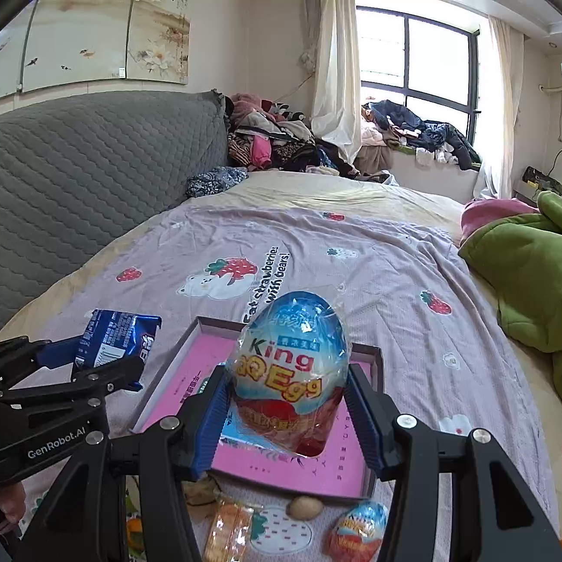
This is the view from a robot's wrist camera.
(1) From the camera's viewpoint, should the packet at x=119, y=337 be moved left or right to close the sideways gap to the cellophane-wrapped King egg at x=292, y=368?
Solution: Right
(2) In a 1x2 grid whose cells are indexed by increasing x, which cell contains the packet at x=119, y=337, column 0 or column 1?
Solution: Column 0
